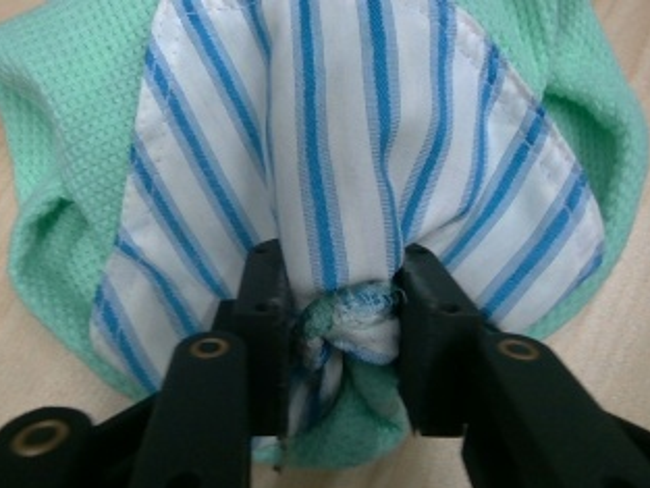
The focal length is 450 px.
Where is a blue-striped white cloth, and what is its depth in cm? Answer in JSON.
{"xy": [347, 133], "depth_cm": 8.6}
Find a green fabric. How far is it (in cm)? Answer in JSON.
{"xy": [59, 61], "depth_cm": 9.7}
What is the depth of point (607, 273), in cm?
11.5
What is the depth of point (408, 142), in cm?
8.9
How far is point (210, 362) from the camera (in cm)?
6.6
